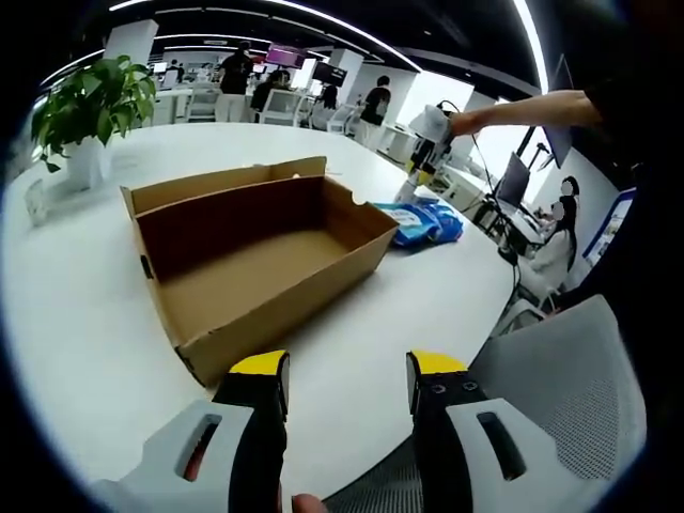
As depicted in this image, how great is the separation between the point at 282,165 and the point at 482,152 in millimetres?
4877

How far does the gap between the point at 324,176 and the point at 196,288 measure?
0.25 m

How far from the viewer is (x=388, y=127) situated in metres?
4.11

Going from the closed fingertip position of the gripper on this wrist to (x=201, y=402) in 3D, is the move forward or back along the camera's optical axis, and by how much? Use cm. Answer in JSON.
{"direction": "back", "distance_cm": 7.0}

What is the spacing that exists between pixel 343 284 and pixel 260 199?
0.16m

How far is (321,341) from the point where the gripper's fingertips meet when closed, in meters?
0.12

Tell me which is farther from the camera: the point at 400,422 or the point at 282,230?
the point at 282,230

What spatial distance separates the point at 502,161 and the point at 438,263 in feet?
15.15

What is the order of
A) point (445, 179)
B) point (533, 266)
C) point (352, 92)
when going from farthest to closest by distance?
1. point (352, 92)
2. point (445, 179)
3. point (533, 266)

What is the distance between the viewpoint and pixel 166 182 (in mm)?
258

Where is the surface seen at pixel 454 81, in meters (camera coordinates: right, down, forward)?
(2.489, -4.116, 3.760)

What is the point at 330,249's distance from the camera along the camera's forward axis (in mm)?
353

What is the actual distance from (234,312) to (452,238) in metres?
0.53

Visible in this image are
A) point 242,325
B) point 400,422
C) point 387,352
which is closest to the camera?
point 242,325

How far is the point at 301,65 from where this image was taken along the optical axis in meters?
2.45

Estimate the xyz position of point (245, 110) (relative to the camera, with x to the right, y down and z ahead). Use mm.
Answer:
(-1306, -1783, 2157)

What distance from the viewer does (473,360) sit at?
291 mm

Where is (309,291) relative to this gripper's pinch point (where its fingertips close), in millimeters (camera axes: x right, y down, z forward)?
(-34, -17, 73)

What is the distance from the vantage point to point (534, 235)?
758mm

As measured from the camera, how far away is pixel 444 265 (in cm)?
44.9

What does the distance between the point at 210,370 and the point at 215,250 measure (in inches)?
6.78

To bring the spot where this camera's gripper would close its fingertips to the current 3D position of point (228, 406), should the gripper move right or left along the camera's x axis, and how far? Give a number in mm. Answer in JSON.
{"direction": "left", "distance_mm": 40}

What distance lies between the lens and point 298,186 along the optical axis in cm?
32.0

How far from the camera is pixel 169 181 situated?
262mm

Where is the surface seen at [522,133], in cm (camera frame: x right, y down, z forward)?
(345.7, -244.1, 304.2)

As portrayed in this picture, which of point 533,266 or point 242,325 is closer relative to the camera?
point 242,325
